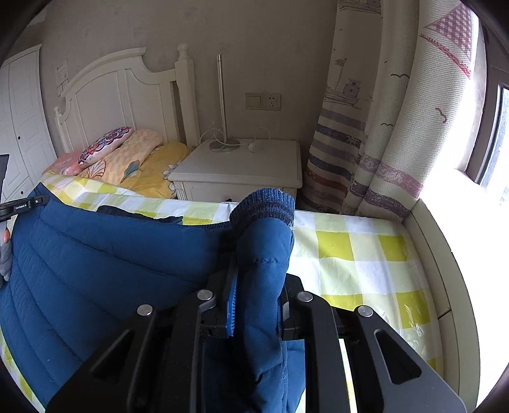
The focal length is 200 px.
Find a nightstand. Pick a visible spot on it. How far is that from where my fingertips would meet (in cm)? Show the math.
Where the fingertips would meet: at (257, 264), depth ≈ 12.9 cm
Nightstand: at (207, 175), depth ≈ 72.9 cm
Forward = object depth - fingertip depth = 72.9 - 12.9 = 60.0 cm
Right of the fingertips ≈ -18.7 cm
Down from the fingertips ≈ -17.1 cm
Straight-line distance = sqrt(forward^2 + right^2 + down^2) = sqrt(60.0^2 + (-18.7)^2 + (-17.1)^2) = 65.1 cm
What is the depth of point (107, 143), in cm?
75.7
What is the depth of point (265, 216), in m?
0.108
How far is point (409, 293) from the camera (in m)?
0.203
